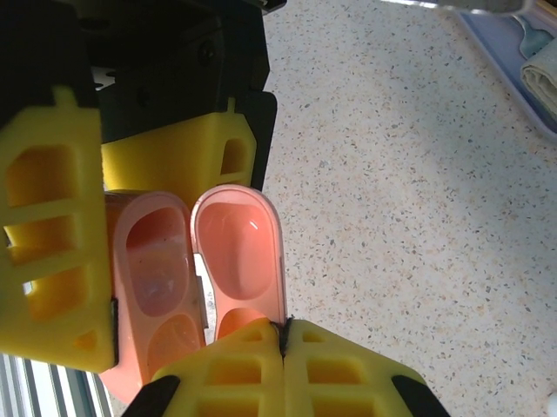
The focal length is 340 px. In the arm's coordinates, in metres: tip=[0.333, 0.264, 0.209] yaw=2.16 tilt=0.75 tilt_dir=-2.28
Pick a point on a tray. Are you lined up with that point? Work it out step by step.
Tray: pixel (498, 34)
Going straight down, the gripper lands at: (343, 312)
Error right in the picture ≈ 0.147 m
Error up in the picture ≈ 0.233 m
Picture right, in the arm's axes = (cos(yaw), sin(yaw)) = (cos(2.16), sin(2.16)) = (-0.556, 0.831)
Picture up, in the arm's axes = (-sin(yaw), cos(yaw)) = (-0.831, -0.556)
Move = error right × picture right + error up × picture up = 0.147 × (-0.556, 0.831) + 0.233 × (-0.831, -0.556) = (-0.275, -0.007) m
New position = tip + move = (0.333, 0.264) + (-0.275, -0.007) = (0.058, 0.257) m
Distance to move = √((-0.275)² + (-0.007)²) = 0.275 m
Lined up (within 0.02 m)? 0.275 ≥ 0.02, so no
